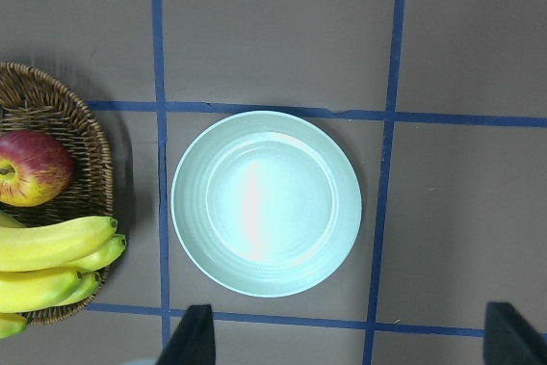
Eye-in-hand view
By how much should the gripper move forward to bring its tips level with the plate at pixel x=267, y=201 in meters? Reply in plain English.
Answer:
Around 0.325 m forward.
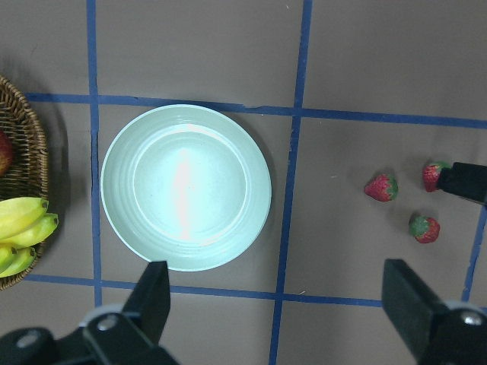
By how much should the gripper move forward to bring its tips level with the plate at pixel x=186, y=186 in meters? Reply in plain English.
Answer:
Around 0.270 m forward.
